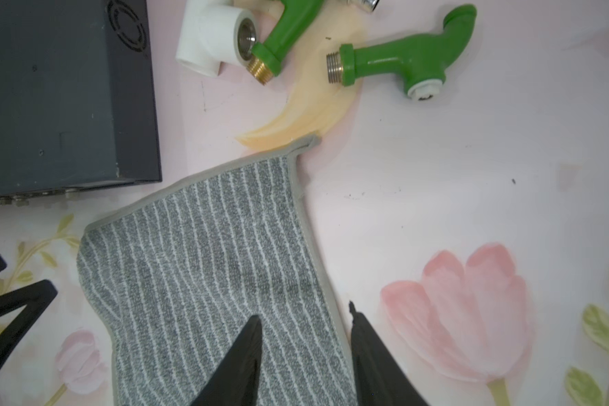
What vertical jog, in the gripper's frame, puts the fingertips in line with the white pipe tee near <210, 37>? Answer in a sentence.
The gripper should go 0.111 m up.

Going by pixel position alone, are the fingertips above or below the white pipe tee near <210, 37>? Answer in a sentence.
In the photo, the fingertips are below the white pipe tee near <210, 37>.

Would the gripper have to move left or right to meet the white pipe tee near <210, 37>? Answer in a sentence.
Pretty sure it's left.

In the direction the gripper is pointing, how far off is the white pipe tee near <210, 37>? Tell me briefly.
Around 0.150 m forward.

